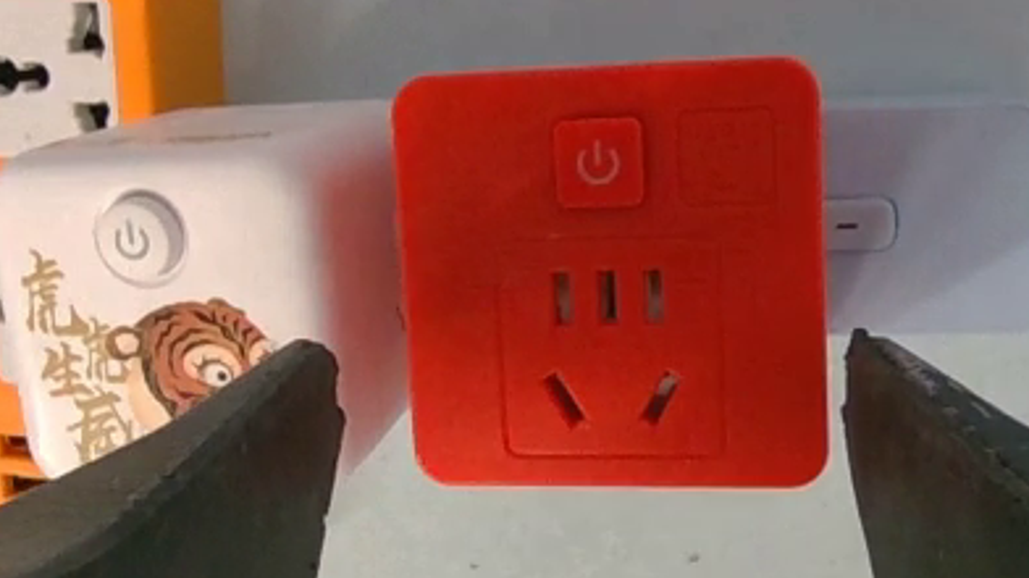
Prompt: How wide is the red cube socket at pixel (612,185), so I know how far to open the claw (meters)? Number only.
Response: 0.058

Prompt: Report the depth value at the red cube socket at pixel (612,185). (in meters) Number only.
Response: 0.152

